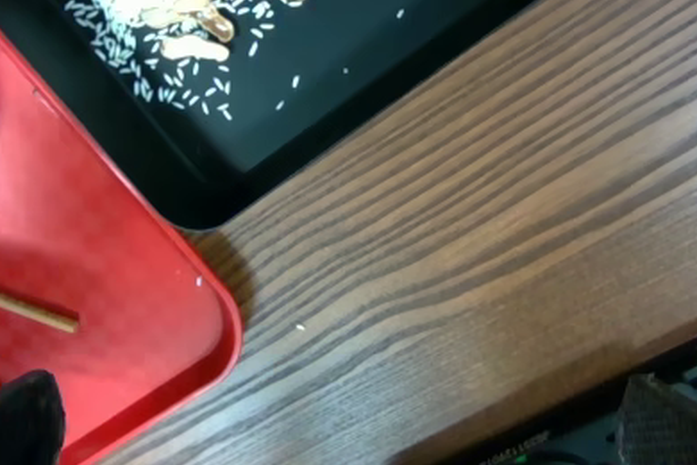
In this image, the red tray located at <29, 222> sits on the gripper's left.
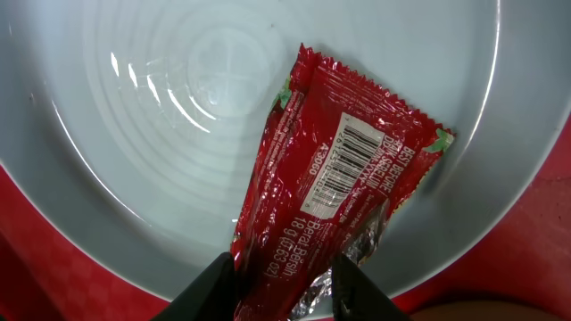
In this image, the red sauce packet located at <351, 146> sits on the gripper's right.
